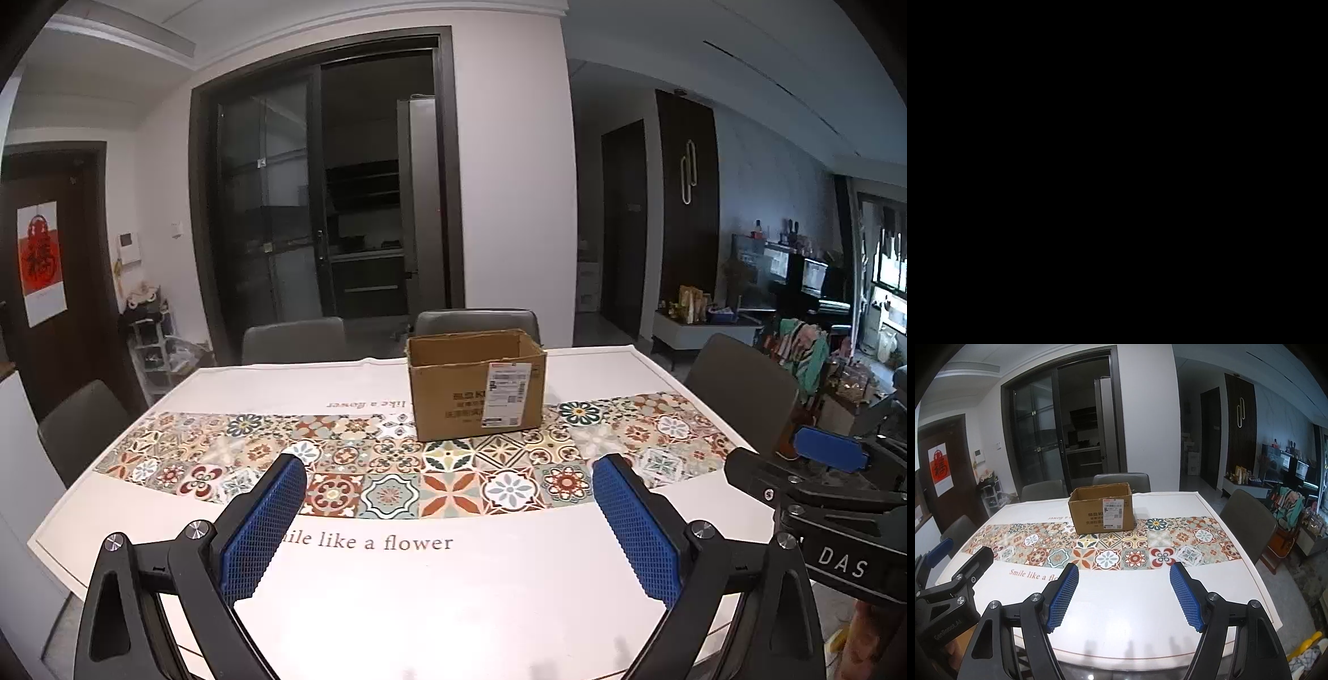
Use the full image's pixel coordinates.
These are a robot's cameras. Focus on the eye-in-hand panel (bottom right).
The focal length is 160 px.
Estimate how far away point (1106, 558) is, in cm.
50.8
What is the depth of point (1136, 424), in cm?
139.0
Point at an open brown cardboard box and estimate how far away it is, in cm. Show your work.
Location: (1103, 509)
Opposite edges: (1069, 512), (1132, 506)
Size in pixels = sqrt((1132 - 1069)^2 + (512 - 506)^2) = 63 px
Real size: about 23.1 cm
Distance = focal length * real size / size in pixels = 160 * 23.1 / 63 = 58.7 cm
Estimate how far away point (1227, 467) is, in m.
2.198
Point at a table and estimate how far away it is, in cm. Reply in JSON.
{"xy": [1121, 603], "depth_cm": 36.7}
